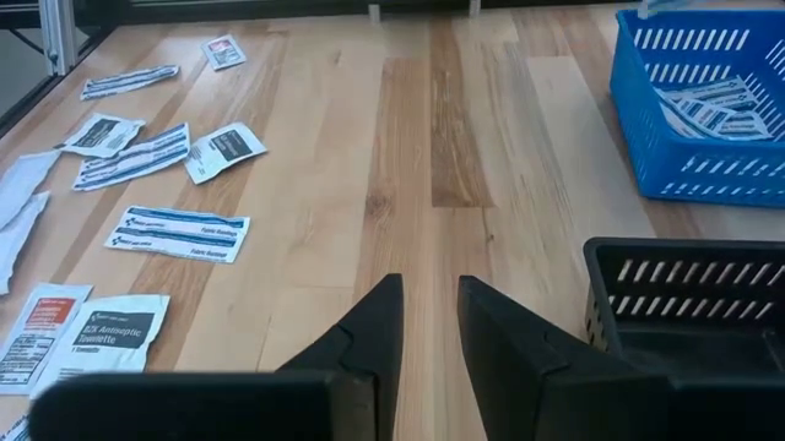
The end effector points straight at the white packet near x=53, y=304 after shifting 20.8 cm left and 7.0 cm down.
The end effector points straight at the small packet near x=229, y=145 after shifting 13.8 cm left and 0.2 cm up.
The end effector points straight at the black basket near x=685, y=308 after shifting 12.8 cm right and 4.9 cm down.
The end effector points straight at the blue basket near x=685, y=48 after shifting 21.0 cm right and 7.3 cm up.
